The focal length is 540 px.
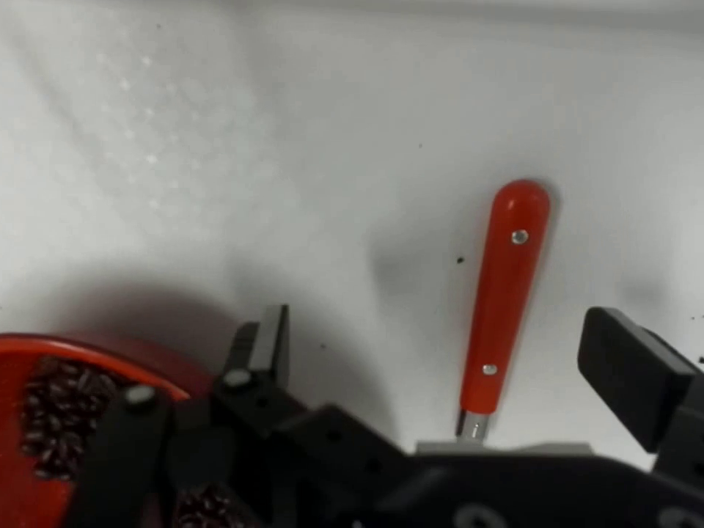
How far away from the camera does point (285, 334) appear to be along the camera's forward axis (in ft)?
0.46

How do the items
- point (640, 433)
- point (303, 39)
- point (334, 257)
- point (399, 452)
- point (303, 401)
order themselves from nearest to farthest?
point (399, 452), point (640, 433), point (303, 39), point (334, 257), point (303, 401)

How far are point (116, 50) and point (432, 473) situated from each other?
170 mm

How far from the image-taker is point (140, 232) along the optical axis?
0.675 ft

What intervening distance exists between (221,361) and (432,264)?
9.8 cm

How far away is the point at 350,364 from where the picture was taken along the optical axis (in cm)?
22.0

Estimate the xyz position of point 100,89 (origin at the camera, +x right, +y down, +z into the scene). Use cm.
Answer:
(-8.8, -6.1, 18.5)

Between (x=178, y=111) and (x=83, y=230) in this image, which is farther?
(x=83, y=230)

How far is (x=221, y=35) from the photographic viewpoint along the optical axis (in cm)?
17.5

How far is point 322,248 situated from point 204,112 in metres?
0.06

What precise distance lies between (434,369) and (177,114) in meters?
0.14

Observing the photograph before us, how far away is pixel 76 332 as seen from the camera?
22.8 cm

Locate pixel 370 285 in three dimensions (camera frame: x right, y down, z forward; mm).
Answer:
(7, 8, 205)

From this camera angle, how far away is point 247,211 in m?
0.20

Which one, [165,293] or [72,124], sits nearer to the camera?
[72,124]

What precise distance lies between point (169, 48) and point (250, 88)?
0.03 metres

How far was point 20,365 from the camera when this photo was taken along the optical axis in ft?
0.72

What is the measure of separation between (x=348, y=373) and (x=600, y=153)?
0.12 metres

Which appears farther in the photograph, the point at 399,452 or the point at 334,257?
the point at 334,257

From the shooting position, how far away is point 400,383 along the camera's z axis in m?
0.22

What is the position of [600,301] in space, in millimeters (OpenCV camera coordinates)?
(90, 14, 199)

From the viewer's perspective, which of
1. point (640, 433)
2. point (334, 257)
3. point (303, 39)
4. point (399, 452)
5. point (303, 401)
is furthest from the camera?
point (303, 401)

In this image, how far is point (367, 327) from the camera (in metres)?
0.21
